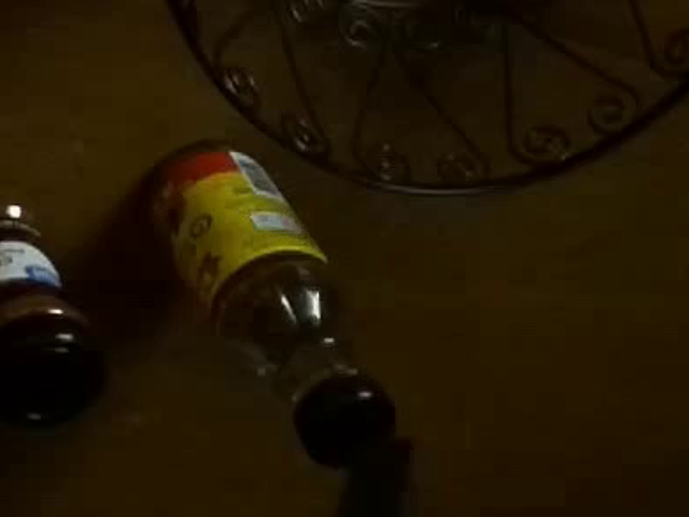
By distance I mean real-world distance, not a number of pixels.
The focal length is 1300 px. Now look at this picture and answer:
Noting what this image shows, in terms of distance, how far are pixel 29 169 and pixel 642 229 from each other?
1.222 ft

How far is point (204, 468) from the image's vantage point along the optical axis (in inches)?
31.03

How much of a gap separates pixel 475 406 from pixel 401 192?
189mm

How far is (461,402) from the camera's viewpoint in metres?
0.836

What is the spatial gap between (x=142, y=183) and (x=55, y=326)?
0.109 metres

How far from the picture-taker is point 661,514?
1.000 metres

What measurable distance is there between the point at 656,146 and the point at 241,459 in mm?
314

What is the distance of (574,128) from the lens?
2.433 ft

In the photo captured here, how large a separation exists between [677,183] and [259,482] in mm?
320

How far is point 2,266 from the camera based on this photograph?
1.979ft

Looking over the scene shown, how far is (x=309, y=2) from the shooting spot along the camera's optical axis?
0.637 m

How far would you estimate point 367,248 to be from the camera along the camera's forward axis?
734mm

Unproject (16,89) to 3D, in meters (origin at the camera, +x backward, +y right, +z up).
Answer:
(-0.613, -0.144, 0.074)

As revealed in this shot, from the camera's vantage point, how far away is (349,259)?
732mm

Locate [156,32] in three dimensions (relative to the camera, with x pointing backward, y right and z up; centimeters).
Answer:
(-62.1, -8.4, 10.2)

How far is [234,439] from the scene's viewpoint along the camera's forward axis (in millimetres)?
784

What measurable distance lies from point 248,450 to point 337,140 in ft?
0.701

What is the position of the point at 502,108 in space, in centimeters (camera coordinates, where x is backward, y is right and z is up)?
(-71.5, 8.7, 8.2)
